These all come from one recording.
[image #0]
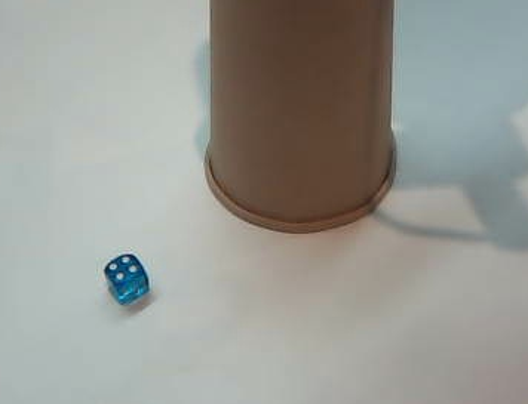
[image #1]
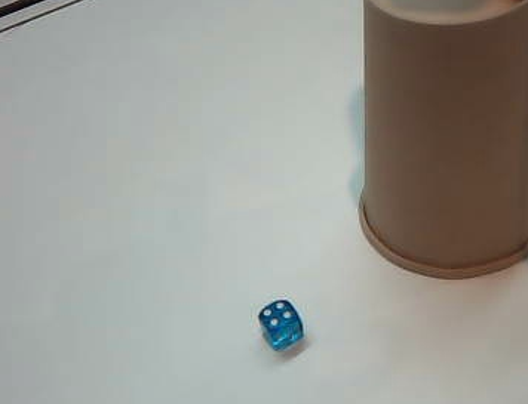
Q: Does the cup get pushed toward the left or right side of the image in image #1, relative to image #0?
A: right
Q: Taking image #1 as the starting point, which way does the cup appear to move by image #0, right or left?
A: left
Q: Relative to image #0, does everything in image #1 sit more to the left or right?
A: right
